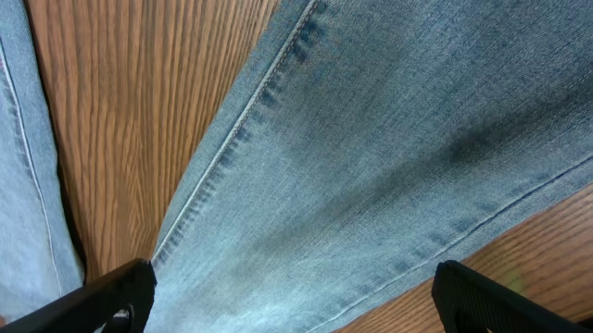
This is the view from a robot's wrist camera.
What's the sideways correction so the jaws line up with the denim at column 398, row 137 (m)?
Right 0.050 meters.
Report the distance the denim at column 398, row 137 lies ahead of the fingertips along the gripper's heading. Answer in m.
0.064 meters.
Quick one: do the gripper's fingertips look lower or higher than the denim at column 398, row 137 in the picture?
Lower.
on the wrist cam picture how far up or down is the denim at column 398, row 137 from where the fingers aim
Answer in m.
Up 0.024 meters.
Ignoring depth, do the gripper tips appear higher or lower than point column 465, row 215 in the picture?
Lower.
